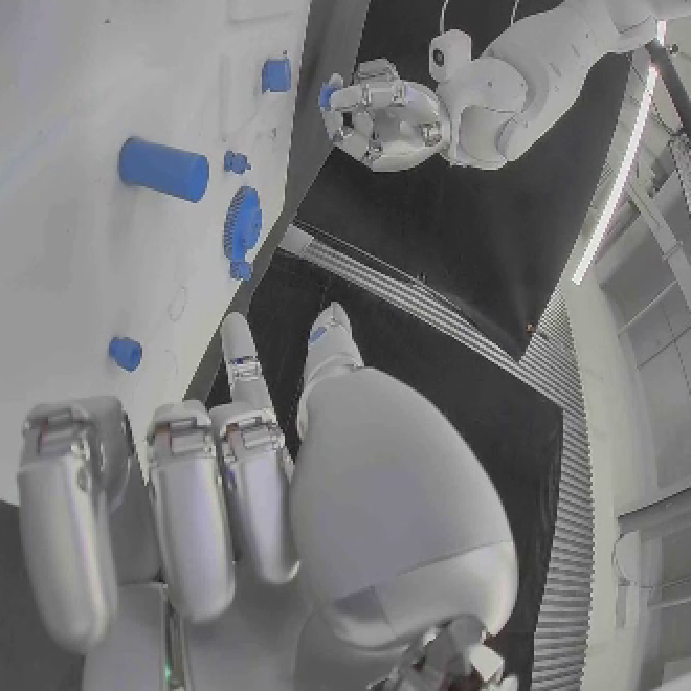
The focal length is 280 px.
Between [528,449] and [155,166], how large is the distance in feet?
4.901

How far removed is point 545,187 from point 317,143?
0.946 meters

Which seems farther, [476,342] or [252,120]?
[476,342]

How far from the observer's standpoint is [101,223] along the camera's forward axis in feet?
0.292

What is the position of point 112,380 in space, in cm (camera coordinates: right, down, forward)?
(-12.9, 1.3, 12.3)

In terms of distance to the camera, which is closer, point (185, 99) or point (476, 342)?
point (185, 99)

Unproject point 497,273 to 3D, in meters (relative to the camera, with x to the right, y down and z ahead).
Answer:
(0.682, -0.266, 1.166)

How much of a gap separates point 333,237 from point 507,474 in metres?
1.106

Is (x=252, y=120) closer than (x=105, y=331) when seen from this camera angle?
No

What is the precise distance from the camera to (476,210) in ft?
3.417

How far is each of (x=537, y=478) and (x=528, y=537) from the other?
231mm

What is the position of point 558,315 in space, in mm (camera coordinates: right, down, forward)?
(1537, -198, 1731)

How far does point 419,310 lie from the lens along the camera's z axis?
127.2cm

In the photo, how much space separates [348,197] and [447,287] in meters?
0.548

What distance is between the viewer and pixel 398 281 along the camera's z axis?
1.309 metres

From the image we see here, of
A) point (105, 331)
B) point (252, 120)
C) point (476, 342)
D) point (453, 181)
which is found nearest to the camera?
point (105, 331)

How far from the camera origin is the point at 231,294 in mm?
312

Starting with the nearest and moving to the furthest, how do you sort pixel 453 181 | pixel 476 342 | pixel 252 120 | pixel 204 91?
pixel 204 91
pixel 252 120
pixel 453 181
pixel 476 342

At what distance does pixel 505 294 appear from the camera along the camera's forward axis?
1207 mm

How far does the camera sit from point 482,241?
3.638 ft

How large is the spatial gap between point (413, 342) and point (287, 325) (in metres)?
0.524

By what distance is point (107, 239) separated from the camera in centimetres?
9.6

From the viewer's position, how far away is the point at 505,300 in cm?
122.5
